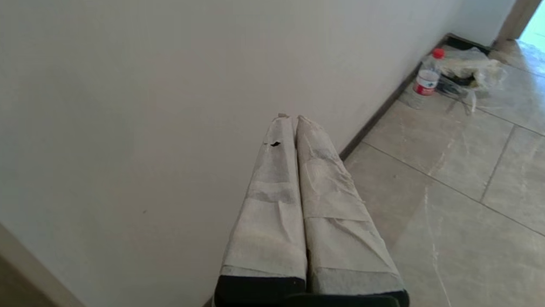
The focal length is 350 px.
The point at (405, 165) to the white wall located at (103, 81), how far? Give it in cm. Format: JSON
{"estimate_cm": 95.9}
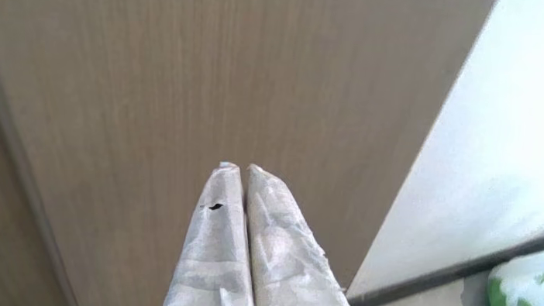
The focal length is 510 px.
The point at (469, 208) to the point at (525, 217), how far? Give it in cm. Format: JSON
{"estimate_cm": 18.0}
